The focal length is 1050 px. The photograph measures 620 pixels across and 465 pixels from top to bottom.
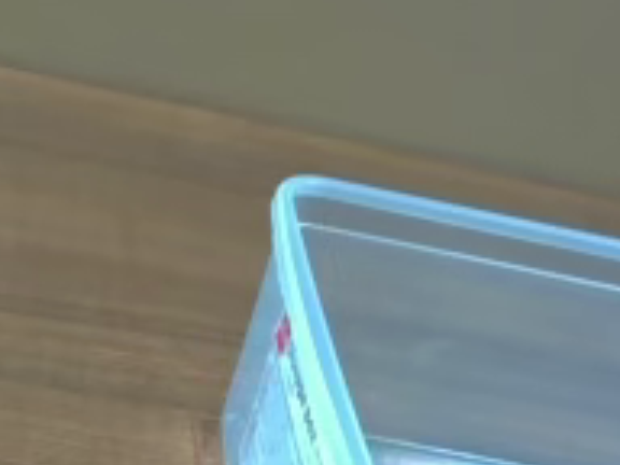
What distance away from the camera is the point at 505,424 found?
414 mm

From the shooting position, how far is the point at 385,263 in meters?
0.368

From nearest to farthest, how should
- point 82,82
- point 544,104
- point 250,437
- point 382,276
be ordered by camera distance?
1. point 250,437
2. point 382,276
3. point 82,82
4. point 544,104

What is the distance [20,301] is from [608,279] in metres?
0.213

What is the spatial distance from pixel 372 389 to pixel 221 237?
0.460 feet

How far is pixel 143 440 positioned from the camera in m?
0.366

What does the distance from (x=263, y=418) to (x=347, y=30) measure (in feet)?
1.134

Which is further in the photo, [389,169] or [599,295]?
[389,169]

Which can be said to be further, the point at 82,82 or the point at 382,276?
the point at 82,82

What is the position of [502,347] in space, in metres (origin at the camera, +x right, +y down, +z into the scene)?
(0.064, 0.041, 0.396)

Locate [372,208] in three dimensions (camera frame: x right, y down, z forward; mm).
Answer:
(19, -8, 356)

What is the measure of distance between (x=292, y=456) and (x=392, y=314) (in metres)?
0.099

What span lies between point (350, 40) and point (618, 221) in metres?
0.193

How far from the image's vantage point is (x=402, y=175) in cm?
63.4

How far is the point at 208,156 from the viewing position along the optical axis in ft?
1.885

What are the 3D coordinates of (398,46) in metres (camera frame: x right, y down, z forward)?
(0.047, -0.106, 0.633)

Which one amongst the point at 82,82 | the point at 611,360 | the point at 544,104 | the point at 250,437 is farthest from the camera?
the point at 544,104

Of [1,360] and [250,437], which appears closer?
[250,437]

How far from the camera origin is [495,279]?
38.1cm

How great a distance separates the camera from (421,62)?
64.0 centimetres

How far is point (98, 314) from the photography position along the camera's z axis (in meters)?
0.418

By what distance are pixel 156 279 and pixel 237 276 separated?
0.133 ft

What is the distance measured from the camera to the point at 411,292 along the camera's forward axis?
376mm
